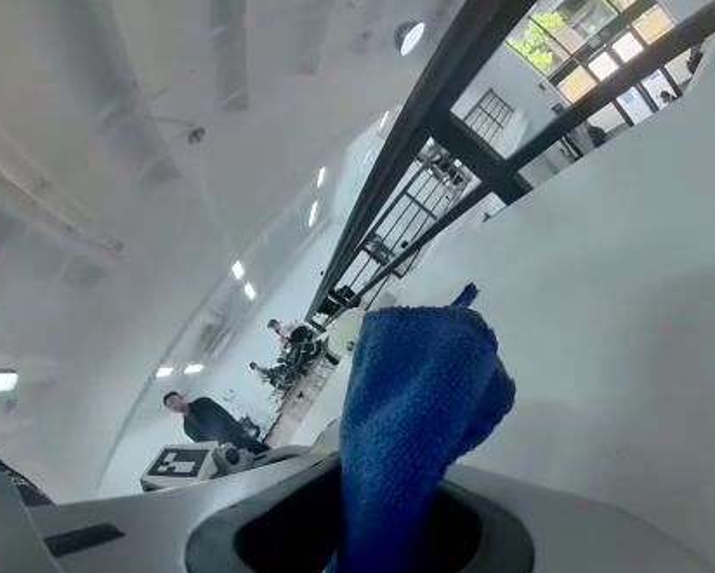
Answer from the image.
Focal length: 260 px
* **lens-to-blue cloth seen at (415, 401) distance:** 0.077 m
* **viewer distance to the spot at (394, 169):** 0.680 m
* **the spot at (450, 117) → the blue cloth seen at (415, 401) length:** 0.591 m
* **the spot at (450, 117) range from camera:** 0.489 m
